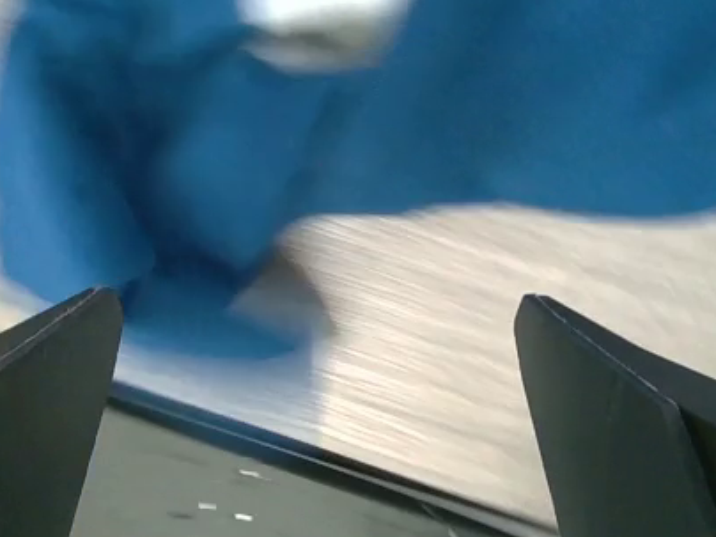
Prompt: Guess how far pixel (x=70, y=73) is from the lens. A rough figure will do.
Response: In camera coordinates, pixel (x=70, y=73) has a depth of 25 cm.

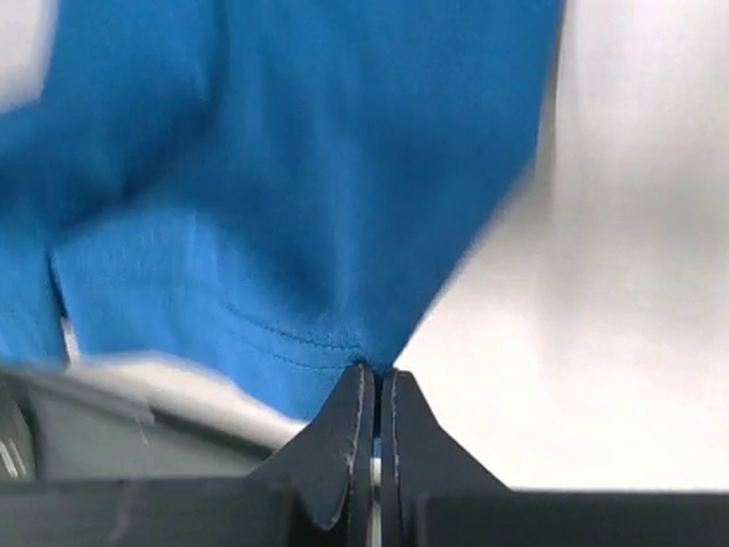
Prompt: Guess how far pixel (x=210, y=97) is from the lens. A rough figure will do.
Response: In camera coordinates, pixel (x=210, y=97) has a depth of 27 cm.

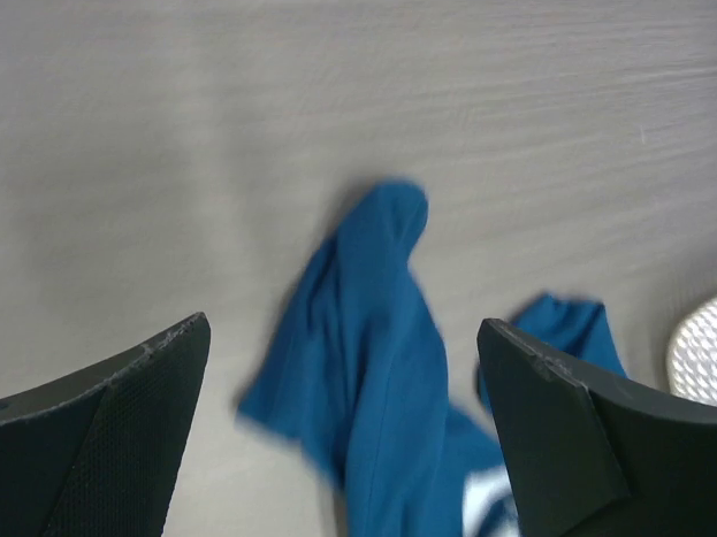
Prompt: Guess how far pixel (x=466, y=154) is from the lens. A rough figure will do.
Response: In camera coordinates, pixel (x=466, y=154) has a depth of 35 cm.

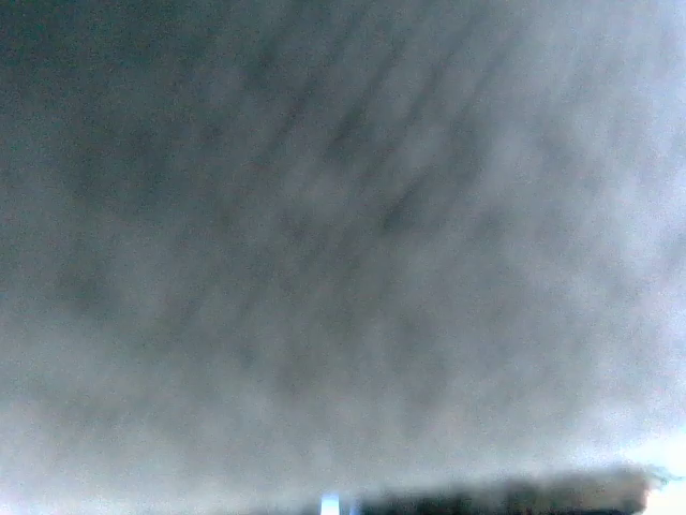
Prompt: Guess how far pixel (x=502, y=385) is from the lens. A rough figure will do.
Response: In camera coordinates, pixel (x=502, y=385) has a depth of 2 cm.

